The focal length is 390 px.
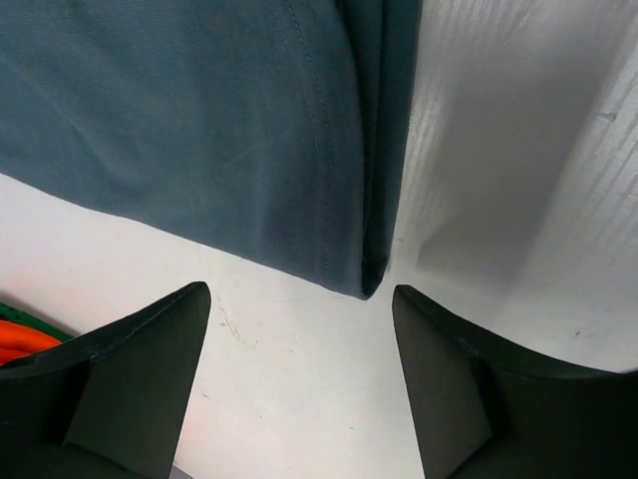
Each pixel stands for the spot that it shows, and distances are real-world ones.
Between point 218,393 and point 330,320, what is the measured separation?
17.7cm

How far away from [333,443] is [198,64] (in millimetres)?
261

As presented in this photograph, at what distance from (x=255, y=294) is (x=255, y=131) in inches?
4.05

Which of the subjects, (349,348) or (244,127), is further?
(349,348)

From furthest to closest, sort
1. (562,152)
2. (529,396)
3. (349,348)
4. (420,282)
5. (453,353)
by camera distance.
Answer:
(349,348)
(420,282)
(562,152)
(453,353)
(529,396)

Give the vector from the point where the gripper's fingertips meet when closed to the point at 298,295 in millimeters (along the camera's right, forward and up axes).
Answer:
(-3, 58, -10)

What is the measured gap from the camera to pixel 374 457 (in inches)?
10.56

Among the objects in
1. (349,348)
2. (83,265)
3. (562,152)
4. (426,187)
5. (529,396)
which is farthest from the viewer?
(83,265)

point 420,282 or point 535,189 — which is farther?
point 420,282

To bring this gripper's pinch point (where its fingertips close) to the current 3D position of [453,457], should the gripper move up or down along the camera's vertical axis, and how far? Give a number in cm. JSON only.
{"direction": "down", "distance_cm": 3.1}

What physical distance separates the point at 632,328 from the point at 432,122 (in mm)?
99

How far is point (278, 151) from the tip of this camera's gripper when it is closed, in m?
0.055

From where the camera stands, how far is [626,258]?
4.77 inches

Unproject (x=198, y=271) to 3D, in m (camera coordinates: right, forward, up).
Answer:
(-0.071, 0.240, -0.016)

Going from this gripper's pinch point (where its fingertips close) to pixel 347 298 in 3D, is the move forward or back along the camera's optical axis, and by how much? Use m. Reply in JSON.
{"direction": "forward", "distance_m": 0.041}

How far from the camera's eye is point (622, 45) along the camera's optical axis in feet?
0.309

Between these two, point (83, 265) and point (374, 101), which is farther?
point (83, 265)

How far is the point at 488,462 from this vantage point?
73 millimetres

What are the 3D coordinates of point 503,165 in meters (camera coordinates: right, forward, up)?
(0.060, 0.122, 0.025)

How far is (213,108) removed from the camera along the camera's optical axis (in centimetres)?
15.6

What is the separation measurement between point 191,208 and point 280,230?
5.3cm

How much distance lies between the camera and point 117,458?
0.082m

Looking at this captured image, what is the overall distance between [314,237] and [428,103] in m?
0.068

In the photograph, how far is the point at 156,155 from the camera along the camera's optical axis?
18.7cm

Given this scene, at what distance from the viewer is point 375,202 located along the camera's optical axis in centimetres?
14.8

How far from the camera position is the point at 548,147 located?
0.373ft

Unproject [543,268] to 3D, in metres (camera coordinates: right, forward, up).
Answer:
(0.080, 0.136, -0.008)
